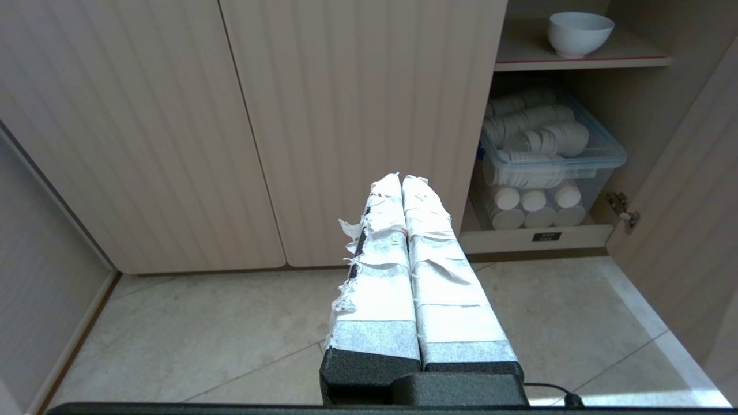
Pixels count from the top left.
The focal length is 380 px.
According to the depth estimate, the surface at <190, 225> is 83.3 cm from the camera.
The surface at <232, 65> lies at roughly 59.0 cm from the camera.
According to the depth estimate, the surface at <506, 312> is 90.3 cm from the camera.
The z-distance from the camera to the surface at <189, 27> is 54.8 cm.
